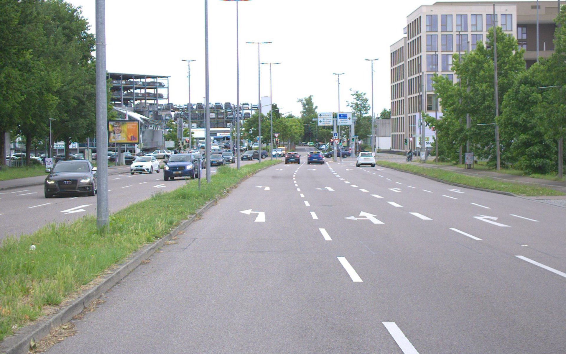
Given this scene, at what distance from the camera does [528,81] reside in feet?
200

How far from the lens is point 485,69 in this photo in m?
73.8

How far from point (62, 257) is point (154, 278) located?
120cm

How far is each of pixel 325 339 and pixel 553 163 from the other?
53.2 m

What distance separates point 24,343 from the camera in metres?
7.52

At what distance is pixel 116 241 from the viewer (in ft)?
51.3

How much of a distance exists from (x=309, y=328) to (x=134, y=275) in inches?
164

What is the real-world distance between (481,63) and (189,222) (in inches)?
2276

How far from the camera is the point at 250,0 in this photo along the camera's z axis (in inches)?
2778

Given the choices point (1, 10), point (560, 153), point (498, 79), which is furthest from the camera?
point (498, 79)

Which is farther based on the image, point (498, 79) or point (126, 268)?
point (498, 79)

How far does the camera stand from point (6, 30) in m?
57.3

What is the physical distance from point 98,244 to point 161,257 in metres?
0.96

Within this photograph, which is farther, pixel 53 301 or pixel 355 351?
pixel 53 301

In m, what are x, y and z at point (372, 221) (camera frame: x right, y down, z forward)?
(2.20, 1.13, 24.22)

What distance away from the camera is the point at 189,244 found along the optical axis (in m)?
17.1

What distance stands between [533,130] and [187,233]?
45.1 m

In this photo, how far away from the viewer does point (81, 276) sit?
1058cm

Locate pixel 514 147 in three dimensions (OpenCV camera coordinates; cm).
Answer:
(1702, -186, 7355)

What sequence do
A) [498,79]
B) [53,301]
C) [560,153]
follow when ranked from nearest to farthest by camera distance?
[53,301] → [560,153] → [498,79]

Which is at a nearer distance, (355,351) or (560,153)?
(355,351)

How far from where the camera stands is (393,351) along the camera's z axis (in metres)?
8.17

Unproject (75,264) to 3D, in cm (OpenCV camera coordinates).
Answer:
(-230, 101, 1128)
